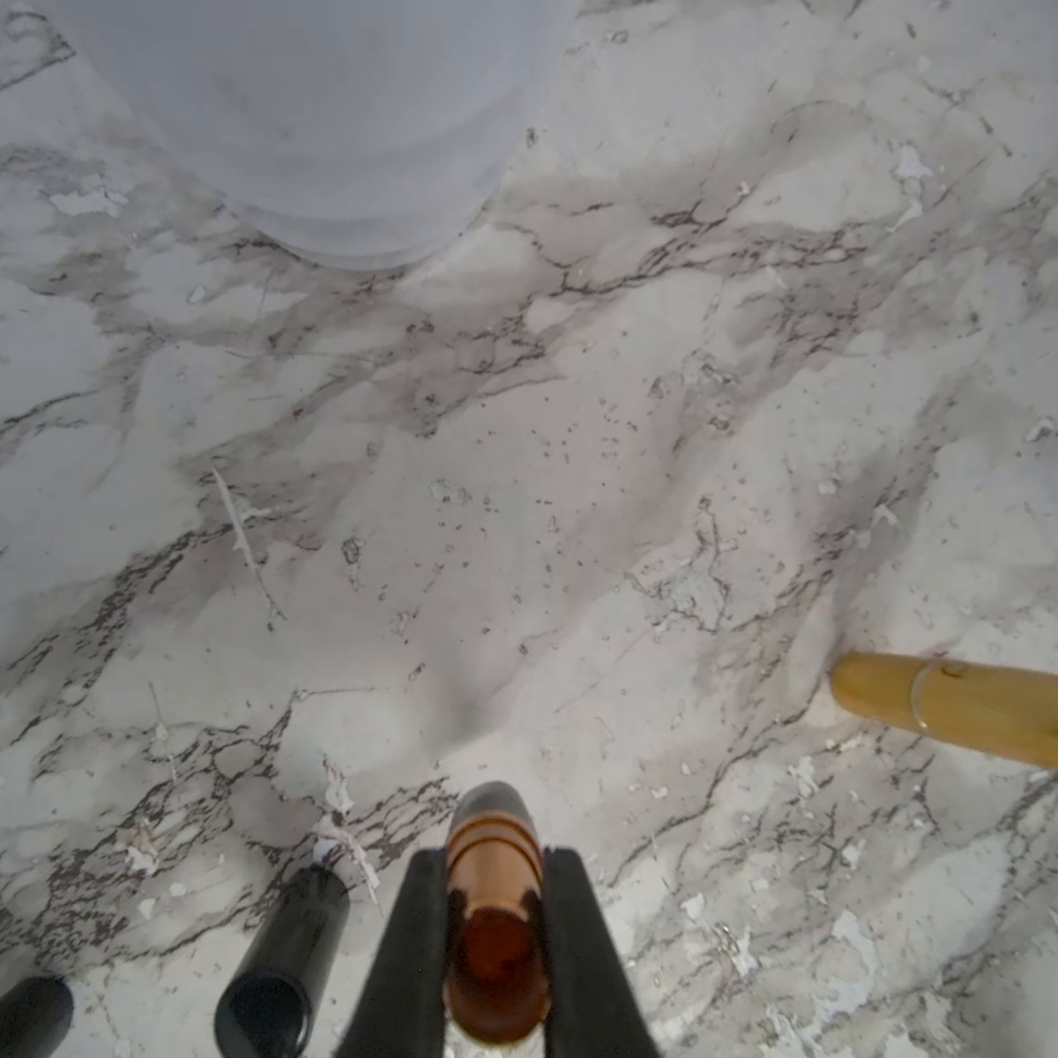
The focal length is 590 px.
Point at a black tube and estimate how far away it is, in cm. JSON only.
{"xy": [264, 1011], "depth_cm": 12.1}
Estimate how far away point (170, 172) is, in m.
0.178
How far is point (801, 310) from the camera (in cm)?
18.8
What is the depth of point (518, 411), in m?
0.179
